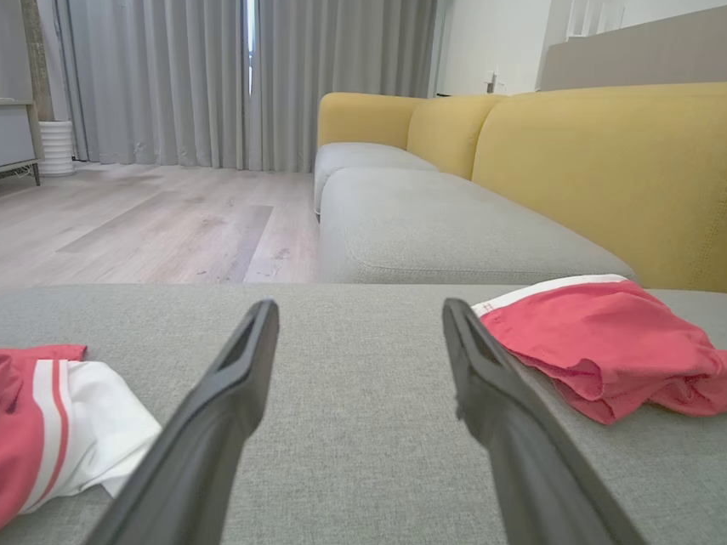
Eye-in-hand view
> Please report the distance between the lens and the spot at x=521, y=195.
4.2 ft
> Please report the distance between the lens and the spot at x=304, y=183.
10.4 ft
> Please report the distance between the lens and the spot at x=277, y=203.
8.2 ft
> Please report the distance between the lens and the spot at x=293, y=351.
1.1 ft
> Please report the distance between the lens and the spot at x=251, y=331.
0.3 ft
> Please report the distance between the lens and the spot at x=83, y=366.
0.9 ft
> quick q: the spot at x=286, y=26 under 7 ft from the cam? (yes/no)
no
